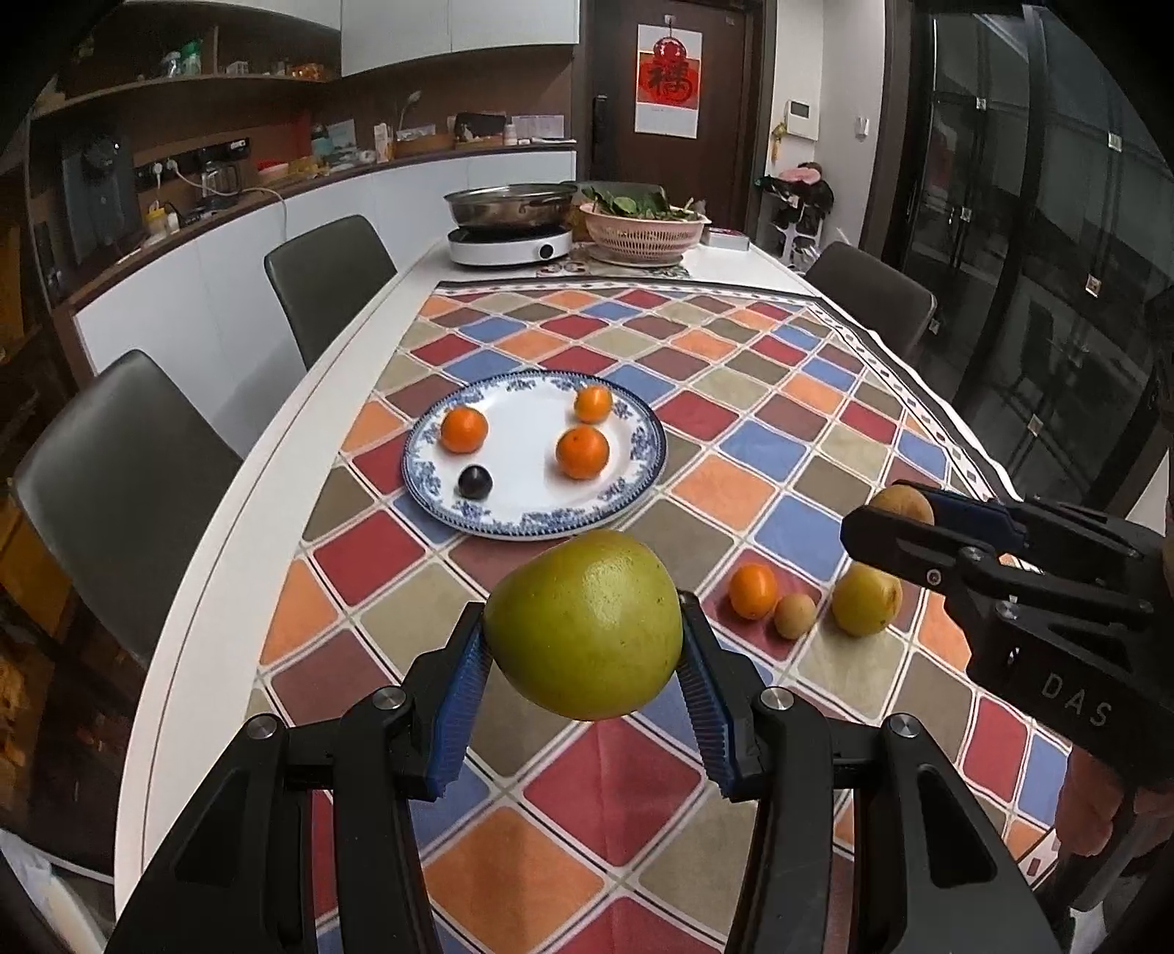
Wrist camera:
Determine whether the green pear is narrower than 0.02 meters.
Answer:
no
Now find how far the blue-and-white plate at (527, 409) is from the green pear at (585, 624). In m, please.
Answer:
The 3D distance between the green pear at (585, 624) and the blue-and-white plate at (527, 409) comes to 0.343 meters.
